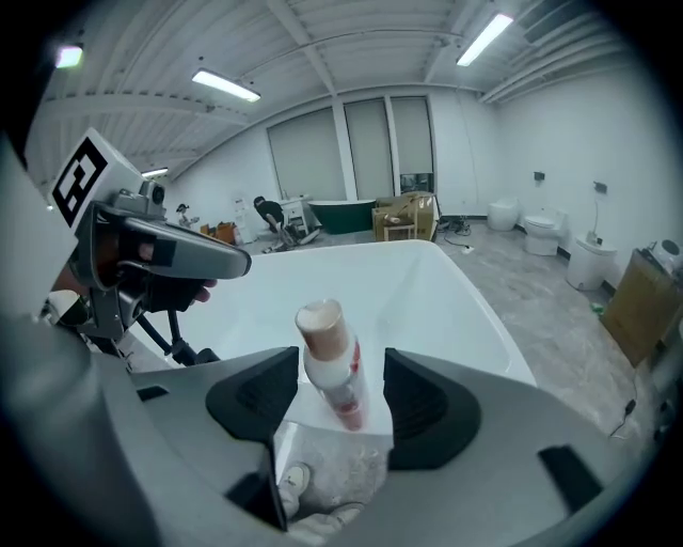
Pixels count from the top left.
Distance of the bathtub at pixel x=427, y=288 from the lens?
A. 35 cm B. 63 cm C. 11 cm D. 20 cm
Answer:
B
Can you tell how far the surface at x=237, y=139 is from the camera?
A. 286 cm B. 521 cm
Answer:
A
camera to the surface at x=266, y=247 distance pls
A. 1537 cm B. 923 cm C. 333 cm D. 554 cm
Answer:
C
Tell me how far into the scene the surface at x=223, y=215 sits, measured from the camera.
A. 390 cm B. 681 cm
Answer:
A
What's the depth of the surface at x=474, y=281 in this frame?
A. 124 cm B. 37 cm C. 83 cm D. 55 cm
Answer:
A
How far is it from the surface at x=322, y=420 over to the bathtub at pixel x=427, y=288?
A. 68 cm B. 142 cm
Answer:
A
